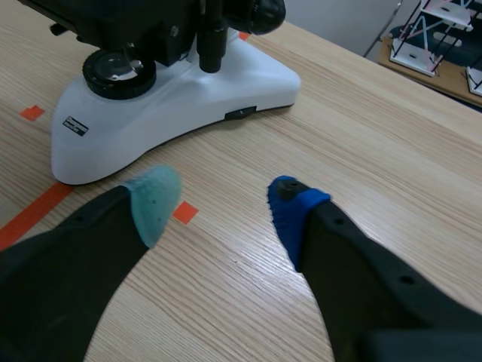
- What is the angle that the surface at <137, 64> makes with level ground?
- 5°.
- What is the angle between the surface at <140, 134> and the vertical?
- 4°.
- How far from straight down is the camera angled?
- 32°.
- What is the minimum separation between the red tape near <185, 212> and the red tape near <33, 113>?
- 19 centimetres.
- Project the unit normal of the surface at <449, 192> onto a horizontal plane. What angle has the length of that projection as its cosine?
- 90°.
